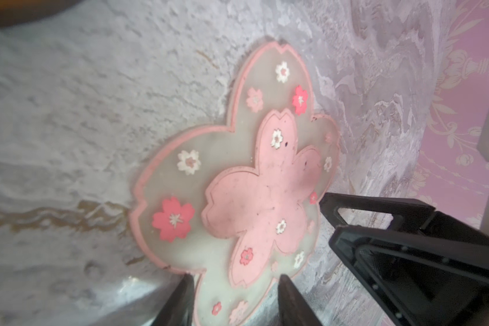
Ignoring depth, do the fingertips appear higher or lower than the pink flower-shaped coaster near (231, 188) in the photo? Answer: The fingertips are lower in the photo.
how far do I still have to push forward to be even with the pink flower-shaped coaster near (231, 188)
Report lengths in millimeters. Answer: Looks like 23 mm.
